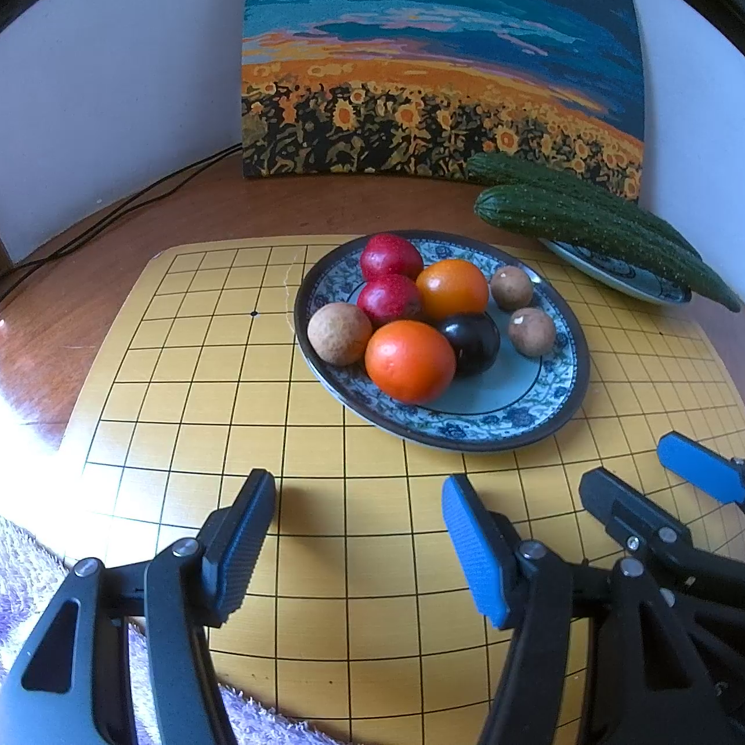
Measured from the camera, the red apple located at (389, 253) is 16.1 centimeters away.
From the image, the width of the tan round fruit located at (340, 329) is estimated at 2.4 centimeters.
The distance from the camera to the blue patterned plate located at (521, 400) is 14.7 centimeters.
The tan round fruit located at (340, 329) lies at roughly 13.5 centimeters from the camera.
